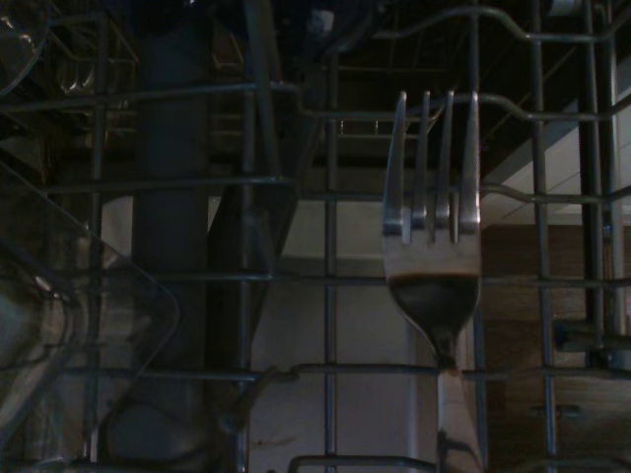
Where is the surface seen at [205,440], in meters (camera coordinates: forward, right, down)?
(0.211, -0.042, 0.072)

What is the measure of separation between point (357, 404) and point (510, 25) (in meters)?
0.417

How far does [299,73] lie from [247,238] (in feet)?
0.252

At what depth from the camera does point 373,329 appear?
1.921 feet

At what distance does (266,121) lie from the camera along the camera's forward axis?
15.7 cm

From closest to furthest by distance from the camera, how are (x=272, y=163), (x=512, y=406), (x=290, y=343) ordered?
(x=272, y=163)
(x=290, y=343)
(x=512, y=406)

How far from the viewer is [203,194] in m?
0.217

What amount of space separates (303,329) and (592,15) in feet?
1.291

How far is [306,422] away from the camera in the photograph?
553 millimetres

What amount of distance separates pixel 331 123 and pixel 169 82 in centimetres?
6.2

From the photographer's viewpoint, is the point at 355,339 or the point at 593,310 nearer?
the point at 593,310

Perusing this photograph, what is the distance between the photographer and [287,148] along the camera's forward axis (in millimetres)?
244

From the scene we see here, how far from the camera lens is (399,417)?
22.20 inches

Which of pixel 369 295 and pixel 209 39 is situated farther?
pixel 369 295

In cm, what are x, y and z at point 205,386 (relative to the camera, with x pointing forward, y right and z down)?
(21.3, -4.2, 5.3)

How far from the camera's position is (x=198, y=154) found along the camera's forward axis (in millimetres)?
213

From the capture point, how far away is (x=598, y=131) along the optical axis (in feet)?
0.811

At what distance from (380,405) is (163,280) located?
0.407m

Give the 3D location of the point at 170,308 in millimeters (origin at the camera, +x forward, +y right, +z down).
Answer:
(201, -52, 23)

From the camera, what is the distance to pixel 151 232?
8.18 inches

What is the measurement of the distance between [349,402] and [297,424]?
2.11 inches

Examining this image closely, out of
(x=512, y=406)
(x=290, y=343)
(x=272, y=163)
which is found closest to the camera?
(x=272, y=163)
